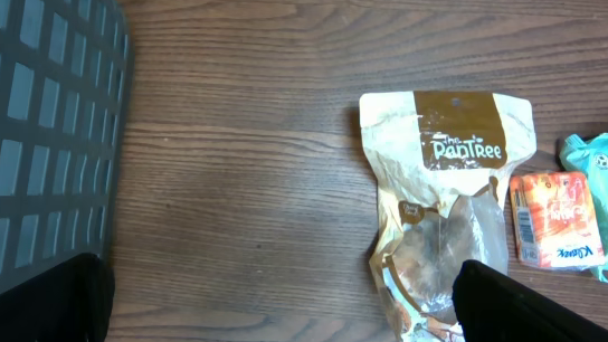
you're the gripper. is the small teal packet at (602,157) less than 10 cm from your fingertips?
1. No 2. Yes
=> 1.
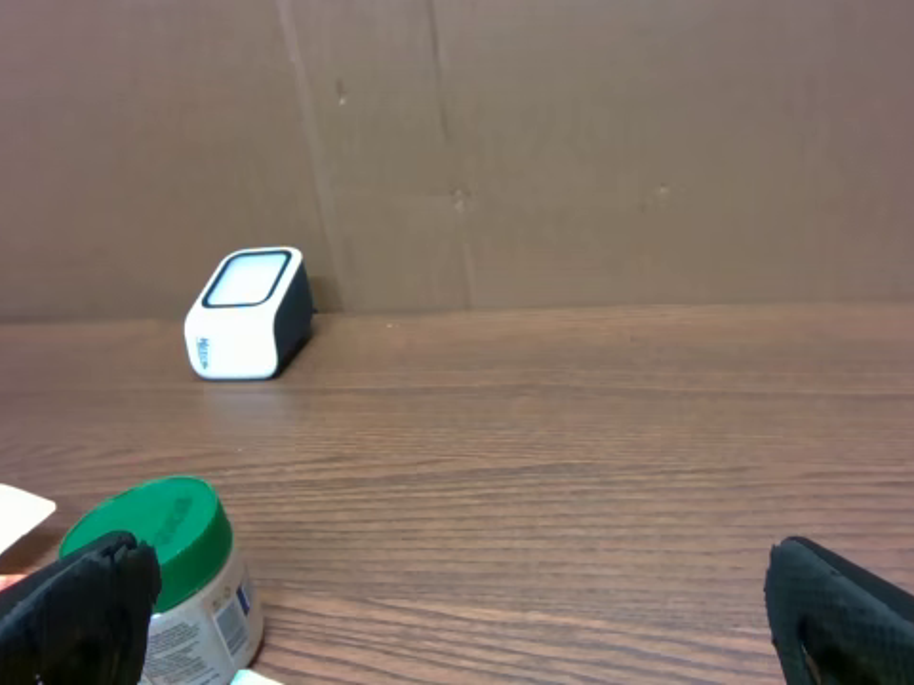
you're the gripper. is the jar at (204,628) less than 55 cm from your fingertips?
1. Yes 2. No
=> 1.
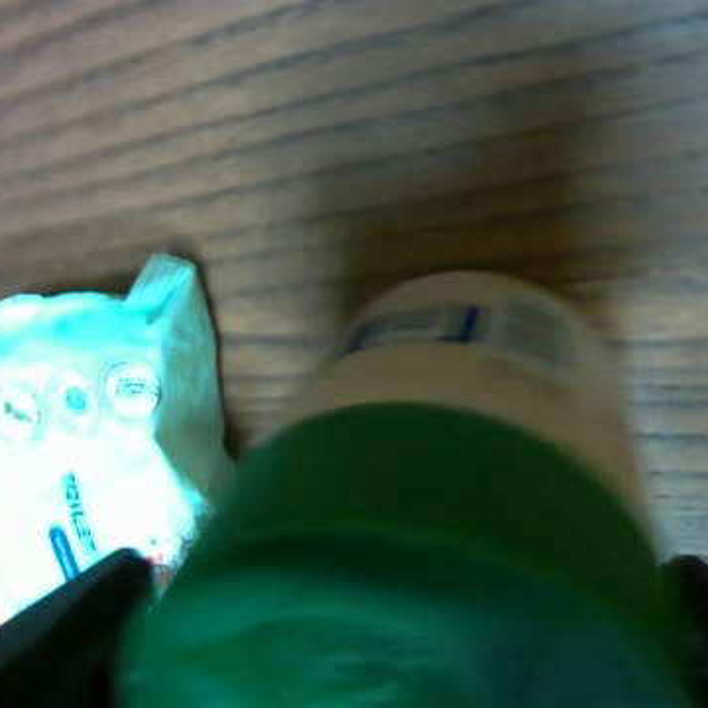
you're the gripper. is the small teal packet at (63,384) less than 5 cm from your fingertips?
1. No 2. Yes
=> 1.
